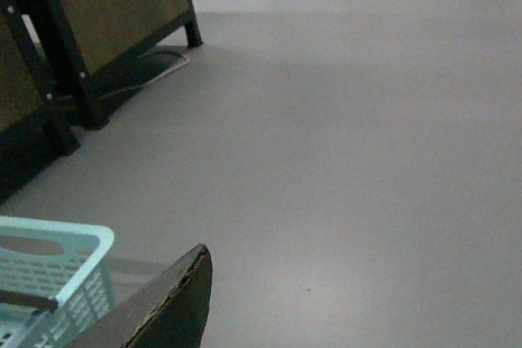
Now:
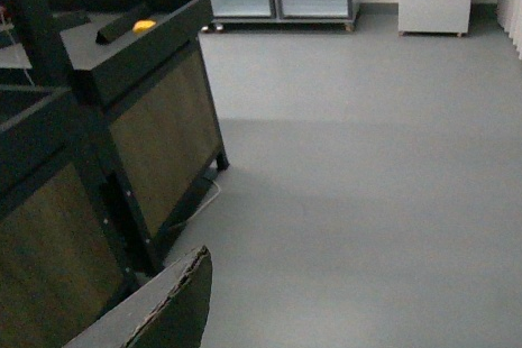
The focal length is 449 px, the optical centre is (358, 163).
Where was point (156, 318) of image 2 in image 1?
on the gripper
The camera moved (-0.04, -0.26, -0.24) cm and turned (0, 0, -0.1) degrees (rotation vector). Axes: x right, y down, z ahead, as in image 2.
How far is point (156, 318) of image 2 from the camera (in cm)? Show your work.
Match in image 1: it moves with the camera, so can't triangulate
Depth by eye ≈ 7.5 cm
